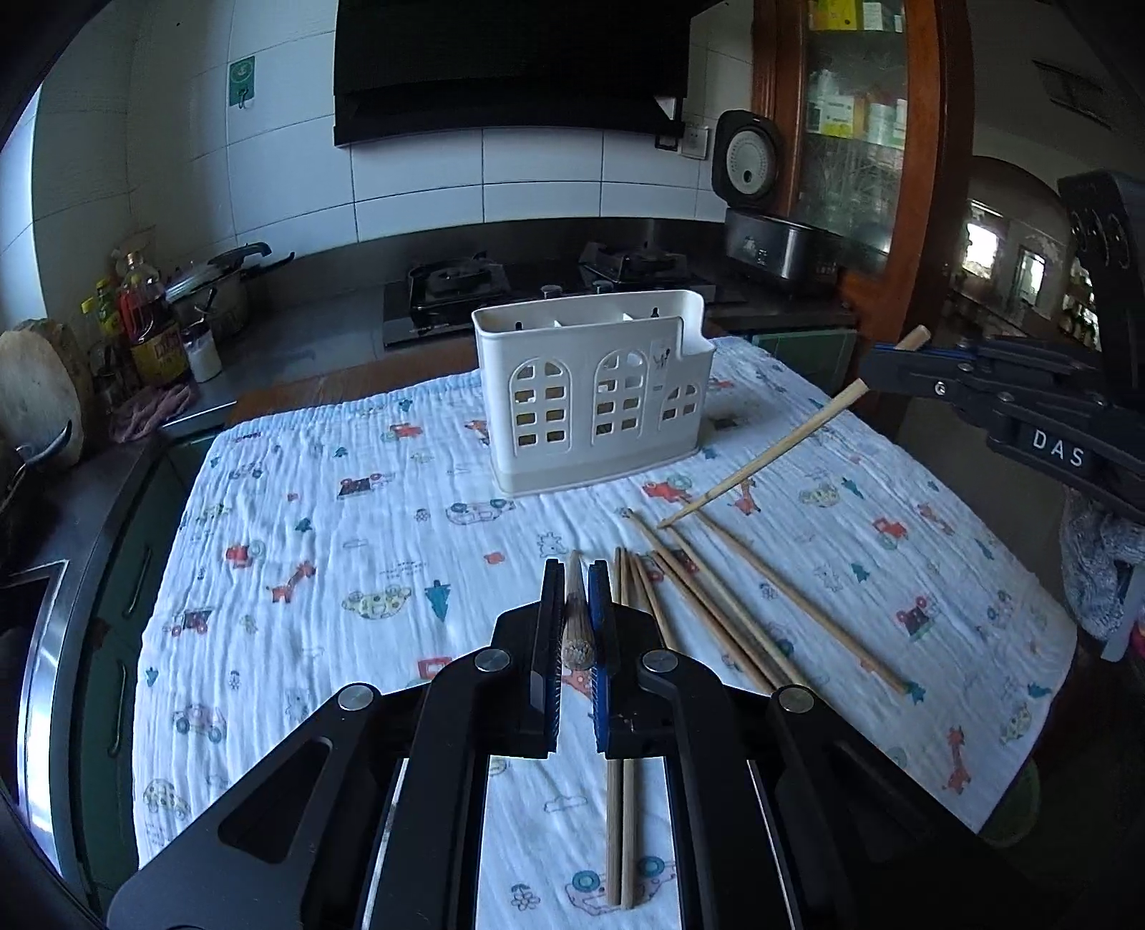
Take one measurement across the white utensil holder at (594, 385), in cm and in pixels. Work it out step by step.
Real size ≈ 15.5 cm
Opposite edges: (588, 295), (613, 478)
Size in pixels = √((613 - 588)² + (478 - 295)²) = 185 px
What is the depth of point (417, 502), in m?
0.354
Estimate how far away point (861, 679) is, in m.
0.220
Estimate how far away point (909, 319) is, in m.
0.850
